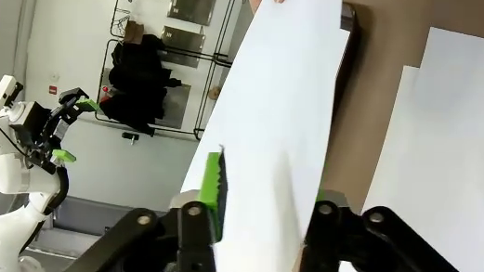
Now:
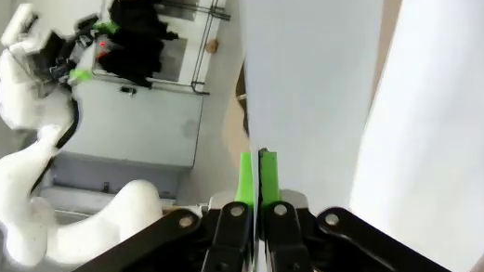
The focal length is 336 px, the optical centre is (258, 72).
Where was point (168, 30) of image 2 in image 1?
[171, 76]
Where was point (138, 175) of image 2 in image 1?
hidden
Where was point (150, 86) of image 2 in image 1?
[152, 133]
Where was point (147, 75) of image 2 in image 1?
[149, 122]
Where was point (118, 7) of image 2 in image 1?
[121, 53]
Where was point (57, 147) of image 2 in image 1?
[44, 213]
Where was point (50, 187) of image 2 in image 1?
[50, 228]
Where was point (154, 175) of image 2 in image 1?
hidden
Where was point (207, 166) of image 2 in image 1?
hidden
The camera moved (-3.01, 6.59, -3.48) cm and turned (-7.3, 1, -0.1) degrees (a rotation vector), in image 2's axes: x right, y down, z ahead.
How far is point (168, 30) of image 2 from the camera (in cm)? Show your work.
Match in image 1: (171, 76)
Lens distortion: small
Corrected for the turn = (171, 76) rotated by (7.3, -1, 0.1) degrees = (164, 33)
Parallax in x = 164 - 168 = -4 px, too small to triangulate
Depth by eye ≈ 404.1 cm
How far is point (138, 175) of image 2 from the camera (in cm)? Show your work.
Match in image 1: hidden, so can't triangulate
Depth by eye ≈ 449.0 cm
